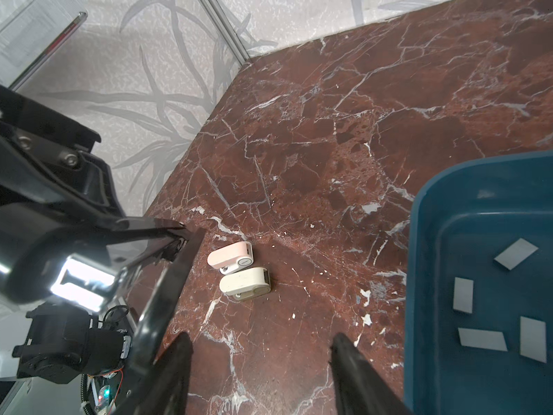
In this image, is the blue tray located at (417, 251) over 40 cm away from the camera? no
In this image, is the spot at (92, 62) over 99 cm away from the camera? no
In this image, is the spot at (443, 258) over 60 cm away from the camera? no
In this image, is the spot at (205, 92) over 30 cm away from the camera? yes
In this image, is the spot at (473, 81) over 63 cm away from the camera? no
In this image, is the spot at (211, 260) over 24 cm away from the camera? yes
Of the spot at (96, 34) and the spot at (22, 359), which has the smaller depth? spot at (22, 359)
how far the spot at (211, 260) from the spot at (22, 359)
Answer in cm. 26.0
